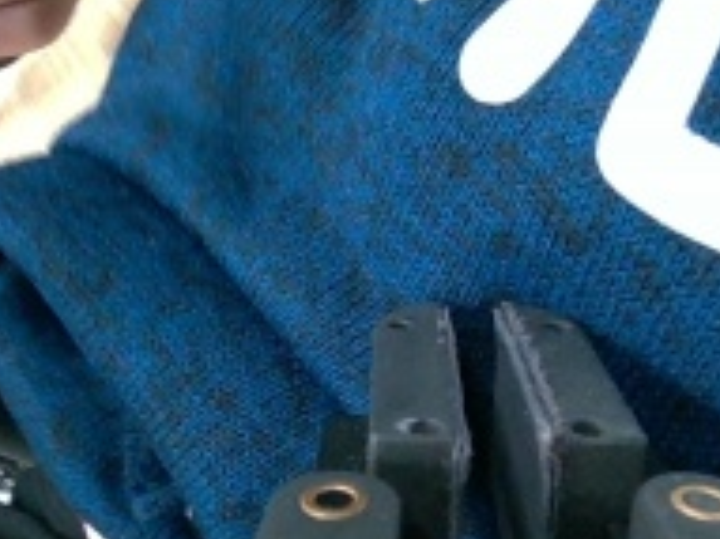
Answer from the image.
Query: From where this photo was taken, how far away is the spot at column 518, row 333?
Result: 9.9 centimetres from the camera.
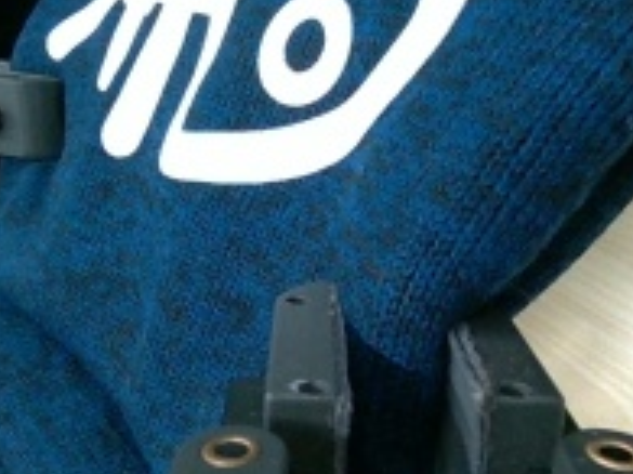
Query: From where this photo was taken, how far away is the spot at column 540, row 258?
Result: 10.4 centimetres from the camera.
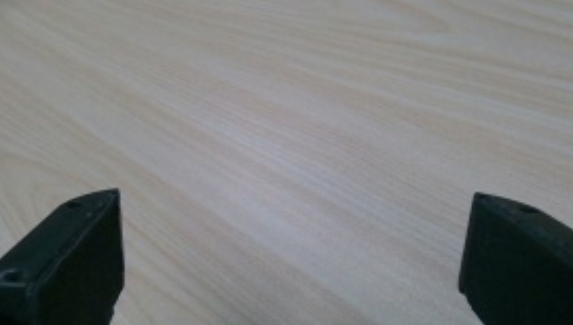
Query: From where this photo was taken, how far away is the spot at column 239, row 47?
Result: 23.6 centimetres from the camera.
